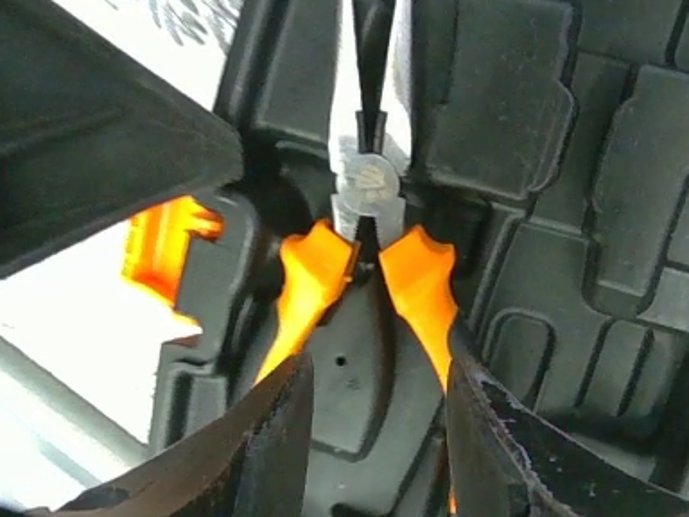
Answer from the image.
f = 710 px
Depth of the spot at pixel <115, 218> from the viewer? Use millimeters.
160 millimeters
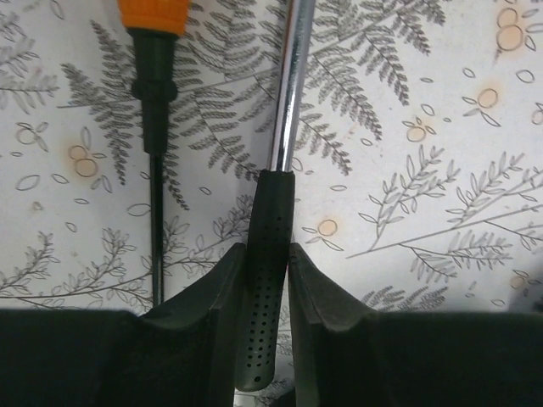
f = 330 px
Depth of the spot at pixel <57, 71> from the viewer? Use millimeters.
123 millimeters
